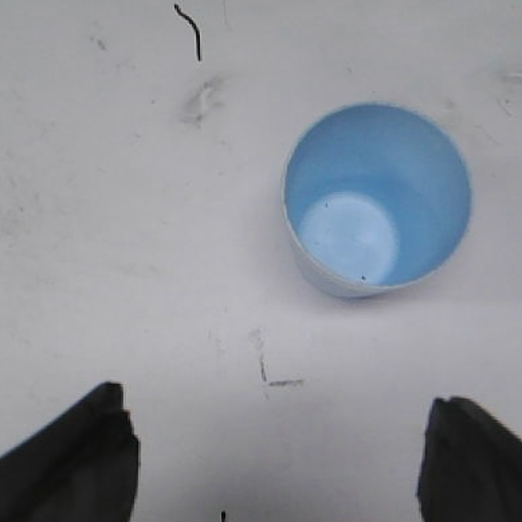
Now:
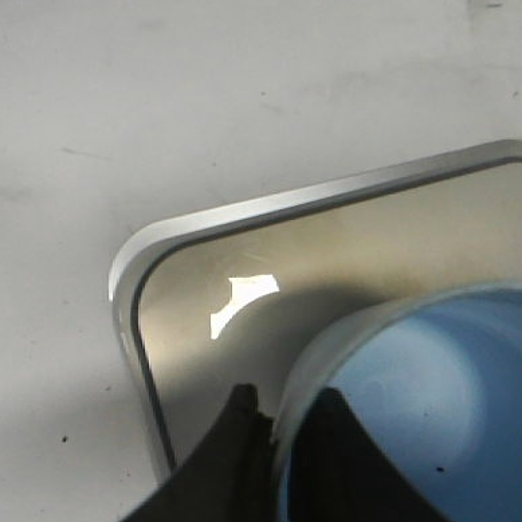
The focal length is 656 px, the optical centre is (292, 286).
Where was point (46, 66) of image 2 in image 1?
out of view
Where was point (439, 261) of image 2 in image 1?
out of view
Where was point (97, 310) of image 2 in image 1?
out of view
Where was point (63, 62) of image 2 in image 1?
out of view
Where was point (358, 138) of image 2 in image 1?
out of view
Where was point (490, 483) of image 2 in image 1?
out of view
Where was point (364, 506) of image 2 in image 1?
on the gripper
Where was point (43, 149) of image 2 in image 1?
out of view
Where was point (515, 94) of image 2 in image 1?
out of view
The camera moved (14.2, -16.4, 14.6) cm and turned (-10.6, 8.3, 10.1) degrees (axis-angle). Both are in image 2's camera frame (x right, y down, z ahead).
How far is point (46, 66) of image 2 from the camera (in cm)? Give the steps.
In image 1: out of view, so can't triangulate
Estimated depth ≈ 20.4 cm
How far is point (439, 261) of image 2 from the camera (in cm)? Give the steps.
In image 1: out of view, so can't triangulate
Estimated depth ≈ 18.5 cm
